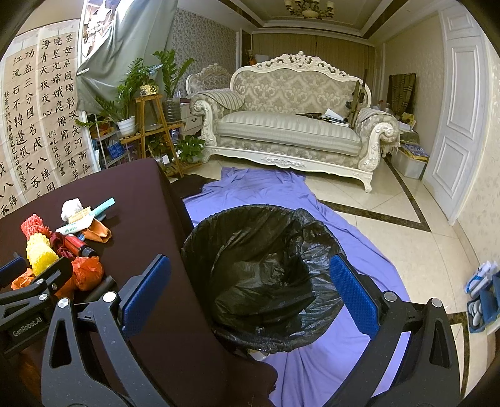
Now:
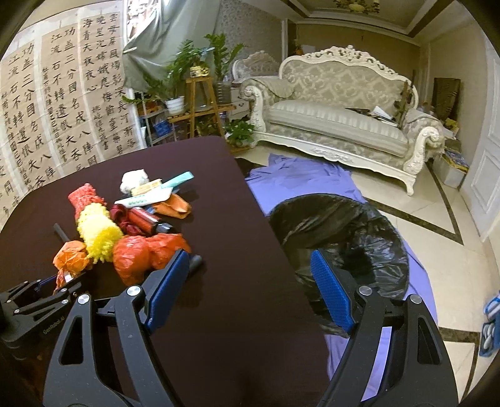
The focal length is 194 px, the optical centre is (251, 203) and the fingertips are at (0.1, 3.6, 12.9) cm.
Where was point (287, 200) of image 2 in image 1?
[211, 215]
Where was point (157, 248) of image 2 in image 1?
[76, 269]
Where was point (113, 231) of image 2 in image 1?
[50, 256]
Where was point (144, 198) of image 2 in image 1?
[75, 225]
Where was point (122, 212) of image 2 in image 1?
[59, 239]
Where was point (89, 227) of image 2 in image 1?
[33, 254]
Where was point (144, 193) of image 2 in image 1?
[76, 220]
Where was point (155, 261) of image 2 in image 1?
[78, 281]
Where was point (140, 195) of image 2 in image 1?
[73, 223]
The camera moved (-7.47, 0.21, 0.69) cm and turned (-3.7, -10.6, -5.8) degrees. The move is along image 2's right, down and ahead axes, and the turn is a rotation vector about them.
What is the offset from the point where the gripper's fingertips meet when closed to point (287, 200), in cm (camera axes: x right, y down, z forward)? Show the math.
Same point in image 1: (211, 215)
Lens distortion: small
Without the rotation = (211, 215) rotated by (3.7, 10.6, 5.8) degrees = (247, 200)
Parallax in x = 247 − 287 = -40 px
Pixels from centre = 247 − 251 = -4 px
Depth = (focal length × move right − pixels from centre × move ahead) ÷ parallax = (194 × (-7.47) − (-4) × 0.69) ÷ (-40) = (-1449.18 − (-2.76)) ÷ (-40) = -1446.42 ÷ (-40) = 36.2 cm
Right of the camera ≈ 6.9 cm
Down from the camera ≈ -0.6 cm
From the fingertips = (right, down, depth) − fingertips = (6.9, -0.6, 36.2) − (0.1, 3.6, 12.9) = (6.8, -4.2, 23.3) cm
If I closed now, would that point be between the fingertips? no
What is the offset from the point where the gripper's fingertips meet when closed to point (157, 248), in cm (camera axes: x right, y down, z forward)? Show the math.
Same point in image 1: (76, 269)
Lens distortion: too large to triangulate
Estimated depth ≈ 15.5 cm
Right of the camera ≈ -8.3 cm
Down from the camera ≈ 4.0 cm
From the fingertips = (right, down, depth) − fingertips = (-8.3, 4.0, 15.5) − (0.1, 3.6, 12.9) = (-8.4, 0.4, 2.6) cm
If I closed now, would that point be between the fingertips? no
